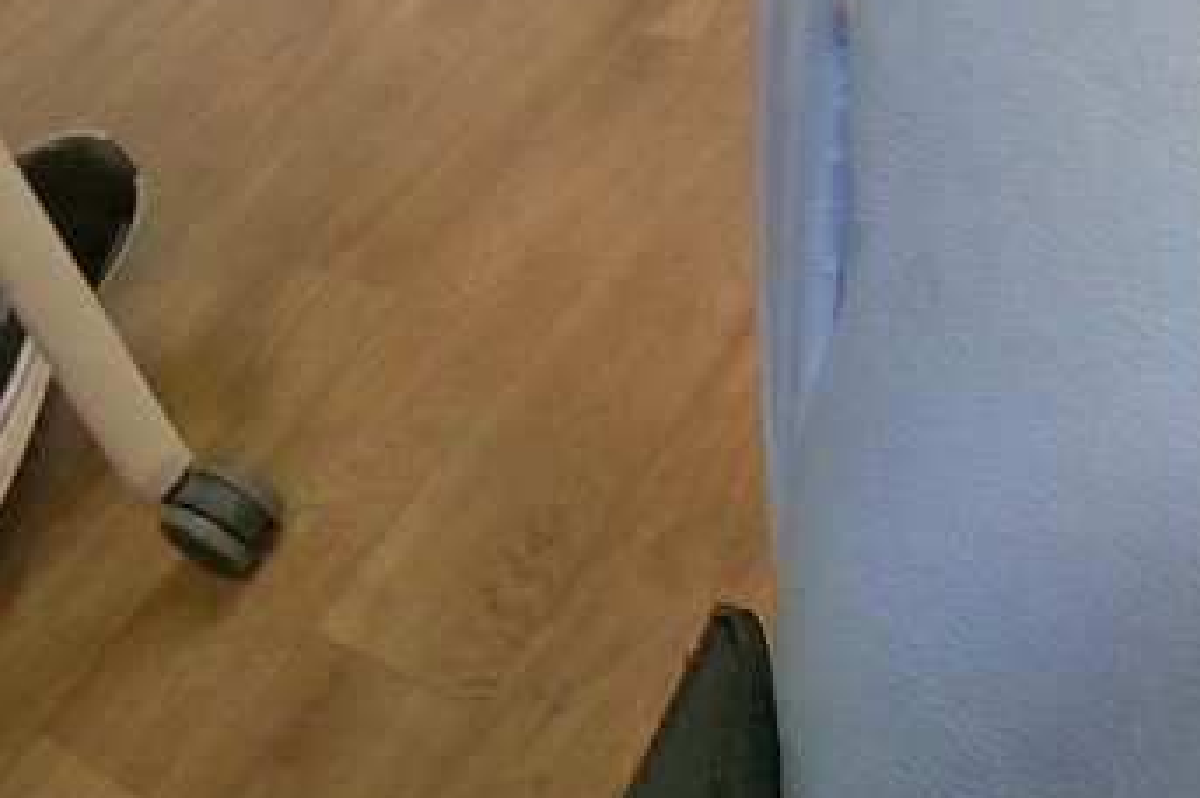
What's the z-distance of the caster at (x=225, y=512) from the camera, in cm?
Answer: 73.3 cm.
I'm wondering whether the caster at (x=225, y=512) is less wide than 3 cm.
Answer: no
